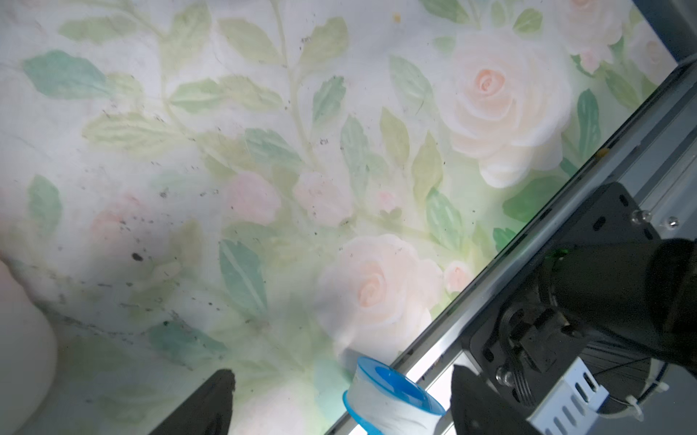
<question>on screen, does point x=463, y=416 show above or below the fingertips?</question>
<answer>below</answer>
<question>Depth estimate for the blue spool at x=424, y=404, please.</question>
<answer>around 132 mm</answer>
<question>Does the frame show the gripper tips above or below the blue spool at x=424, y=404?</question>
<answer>above</answer>
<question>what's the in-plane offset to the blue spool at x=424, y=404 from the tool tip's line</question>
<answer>46 mm to the right, 50 mm down</answer>
